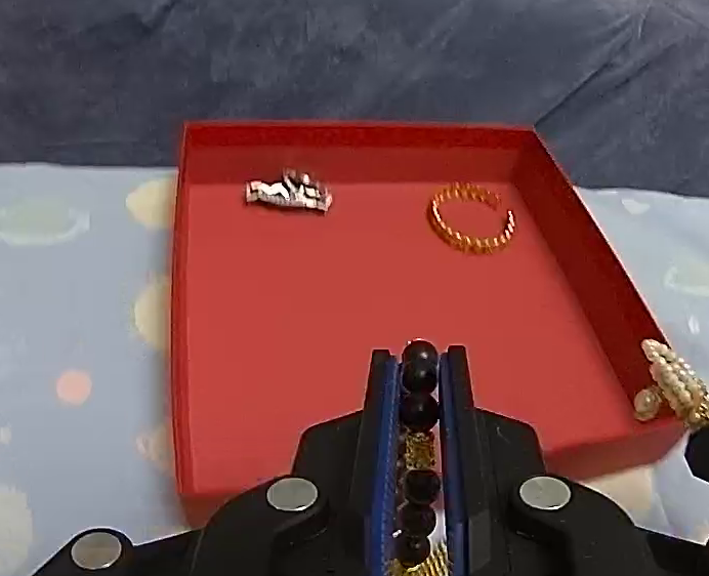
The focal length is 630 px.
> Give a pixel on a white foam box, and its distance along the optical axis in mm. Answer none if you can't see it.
none
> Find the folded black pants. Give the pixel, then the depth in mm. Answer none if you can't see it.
none
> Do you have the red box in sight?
Yep
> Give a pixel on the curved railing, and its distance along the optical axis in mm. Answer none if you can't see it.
none
